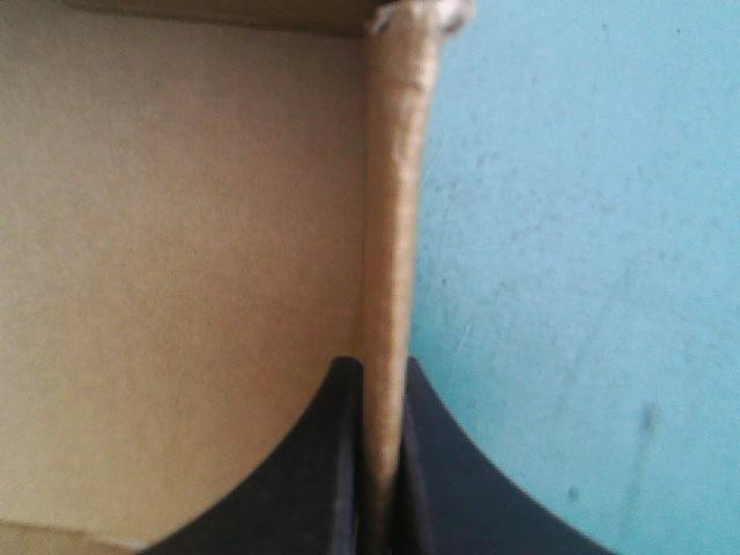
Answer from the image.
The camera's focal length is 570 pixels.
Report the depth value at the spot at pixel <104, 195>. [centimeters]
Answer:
17.5 centimeters.
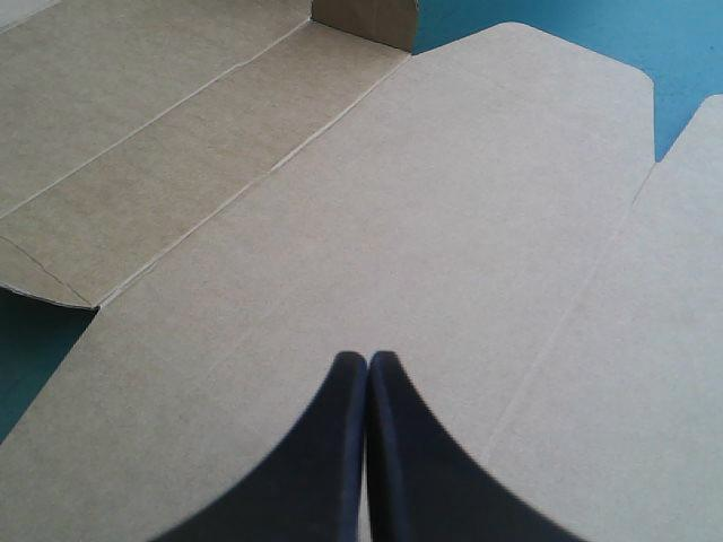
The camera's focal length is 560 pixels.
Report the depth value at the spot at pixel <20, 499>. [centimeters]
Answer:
22.6 centimeters.
